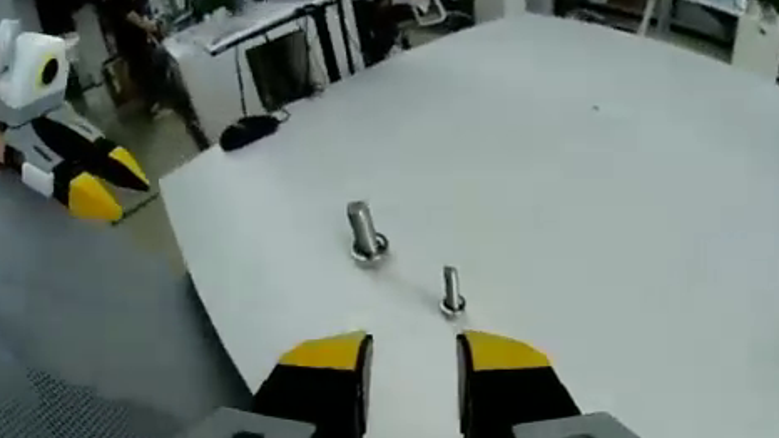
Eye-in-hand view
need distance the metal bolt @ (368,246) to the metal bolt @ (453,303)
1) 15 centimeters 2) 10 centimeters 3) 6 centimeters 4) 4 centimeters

2) 10 centimeters

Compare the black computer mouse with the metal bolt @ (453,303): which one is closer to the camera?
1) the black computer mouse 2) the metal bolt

2) the metal bolt

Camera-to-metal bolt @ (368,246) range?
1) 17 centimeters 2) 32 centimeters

2) 32 centimeters

